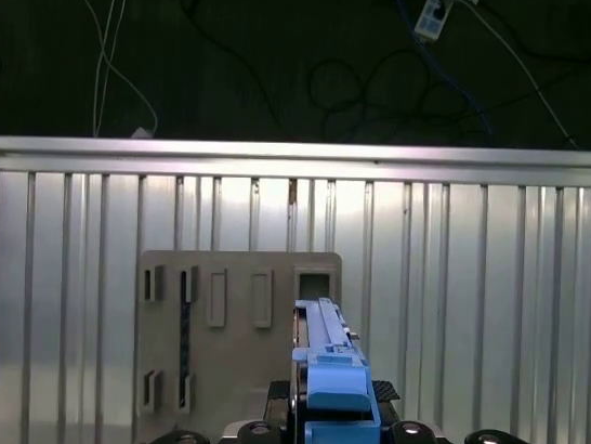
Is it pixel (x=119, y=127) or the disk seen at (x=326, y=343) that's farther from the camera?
My answer is pixel (x=119, y=127).
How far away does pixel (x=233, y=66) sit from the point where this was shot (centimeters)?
131 centimeters from the camera.
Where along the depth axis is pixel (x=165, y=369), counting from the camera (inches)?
17 inches.
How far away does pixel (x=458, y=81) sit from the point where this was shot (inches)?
It's 51 inches away.
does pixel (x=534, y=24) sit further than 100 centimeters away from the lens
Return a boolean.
True
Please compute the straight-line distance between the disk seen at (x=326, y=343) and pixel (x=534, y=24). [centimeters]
Roughly 147 centimeters in a straight line.
